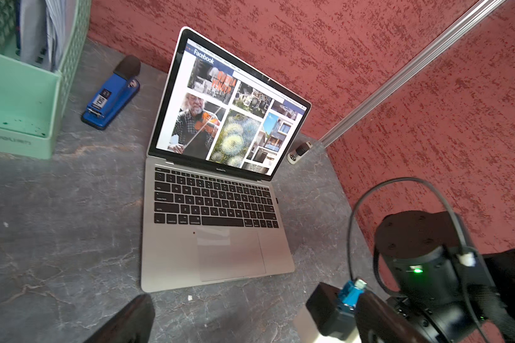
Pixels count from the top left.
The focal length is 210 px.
Q: Is the green file organiser located at <3, 103> positioned less than 300 millimetres from the arm's fingertips?
A: No.
Q: What move in the plane at right angles to the fingers makes the tool tip face the blue stapler located at <111, 93> head-on in millimeters?
A: 242 millimetres to the left and 52 millimetres up to line up with the blue stapler located at <111, 93>.
Q: Determine the left-right offset of the silver-grey laptop located at <170, 257> from the fingertips. [millimeters]
A: Best guess: 128 millimetres to the left.
Q: Distance from the jaw tips to the blue stapler located at <111, 93> along the approach axis in millimeters?
A: The blue stapler located at <111, 93>: 323 millimetres.
